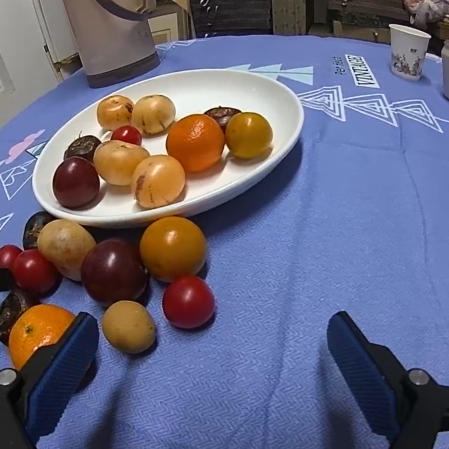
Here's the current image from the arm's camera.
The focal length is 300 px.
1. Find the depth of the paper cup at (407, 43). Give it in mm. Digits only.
301
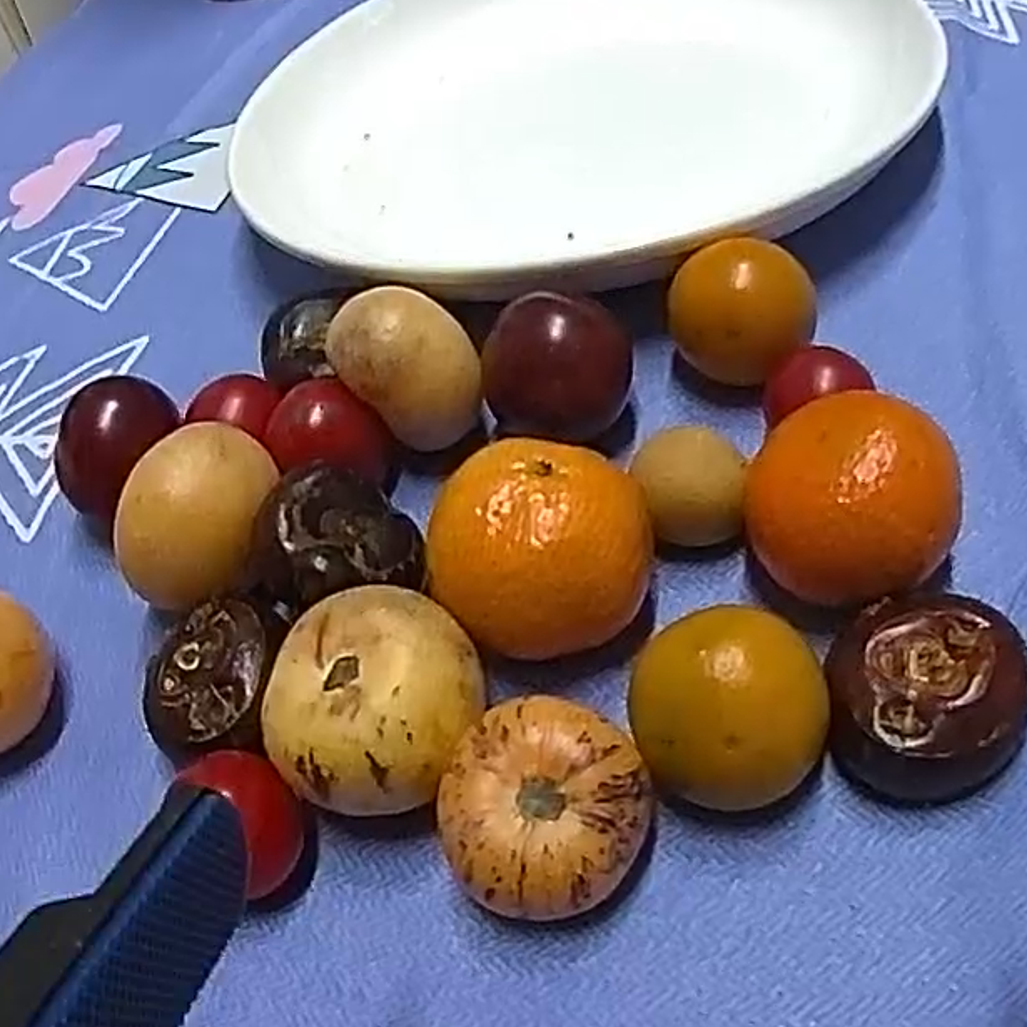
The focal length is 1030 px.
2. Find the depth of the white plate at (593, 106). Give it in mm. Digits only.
363
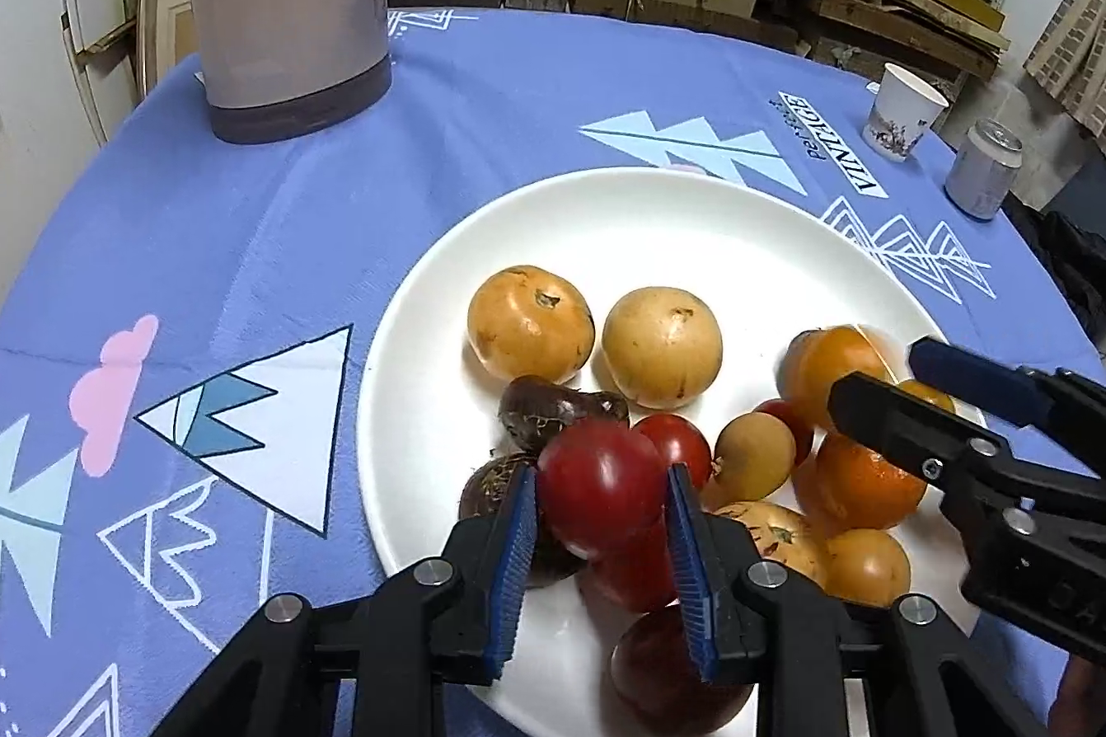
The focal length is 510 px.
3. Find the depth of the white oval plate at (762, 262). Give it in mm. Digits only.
249
